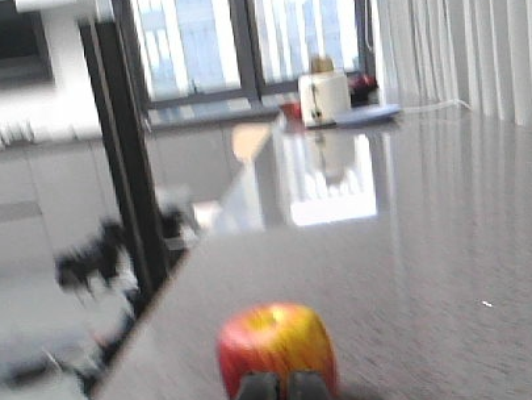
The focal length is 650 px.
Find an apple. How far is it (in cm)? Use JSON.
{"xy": [279, 337], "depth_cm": 36.7}
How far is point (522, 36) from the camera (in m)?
1.475
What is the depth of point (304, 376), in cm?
12.0
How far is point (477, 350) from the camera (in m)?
0.445
